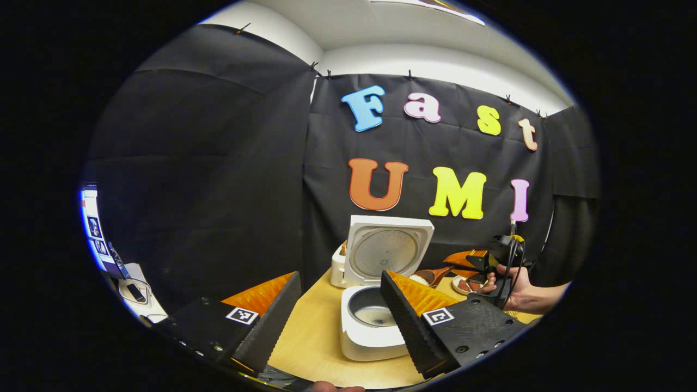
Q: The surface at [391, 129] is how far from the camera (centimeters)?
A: 85.9 cm
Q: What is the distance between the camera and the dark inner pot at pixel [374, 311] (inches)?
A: 16.4 in
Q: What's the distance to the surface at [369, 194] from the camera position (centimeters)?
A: 90.1 cm
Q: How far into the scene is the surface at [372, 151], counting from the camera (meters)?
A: 0.894 m
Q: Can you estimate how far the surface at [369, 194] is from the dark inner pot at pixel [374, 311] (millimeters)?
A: 639 mm
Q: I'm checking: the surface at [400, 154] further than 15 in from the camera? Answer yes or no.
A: yes
